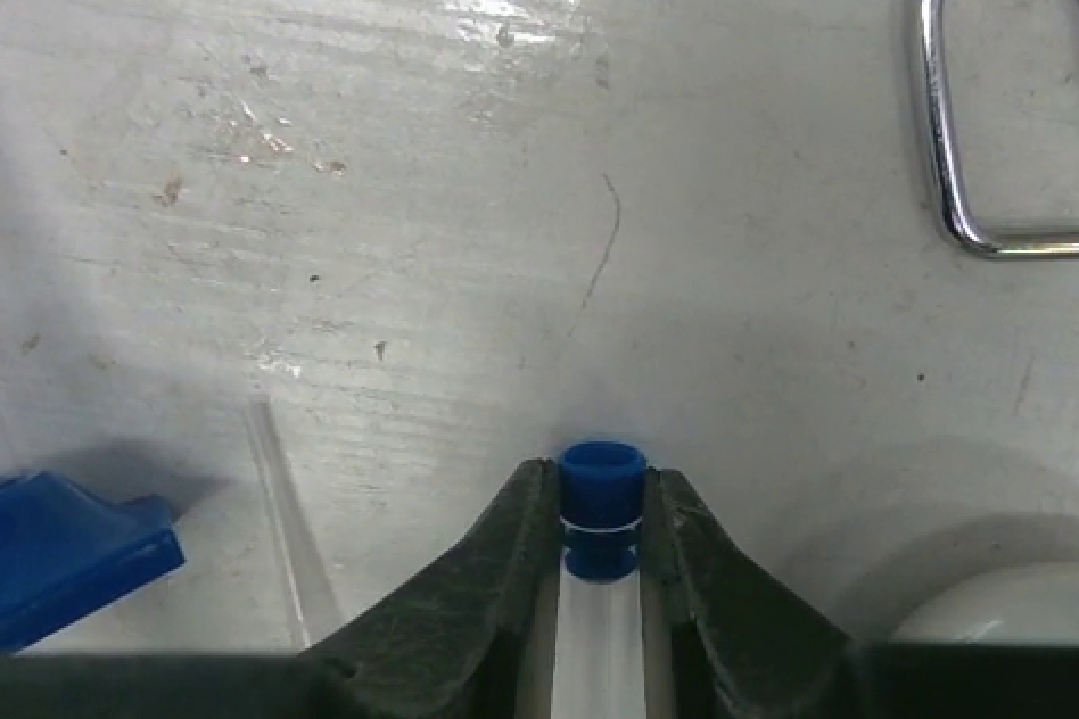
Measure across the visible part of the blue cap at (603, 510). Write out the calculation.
True size ≈ 2.1 cm
Edges: (603, 442), (603, 581)
Size in the image = 581 - 442 = 139 px
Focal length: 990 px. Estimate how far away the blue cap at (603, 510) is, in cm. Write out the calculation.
Distance = focal length · true size / size in the image = 990 · 2.1 / 139 = 15.0 cm
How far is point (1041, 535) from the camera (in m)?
0.16
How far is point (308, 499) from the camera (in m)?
0.16
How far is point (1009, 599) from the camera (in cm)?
14.0
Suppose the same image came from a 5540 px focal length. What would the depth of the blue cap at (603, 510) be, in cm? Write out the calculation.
Distance = focal length · true size / size in the image = 5540 · 2.1 / 139 = 83.7 cm
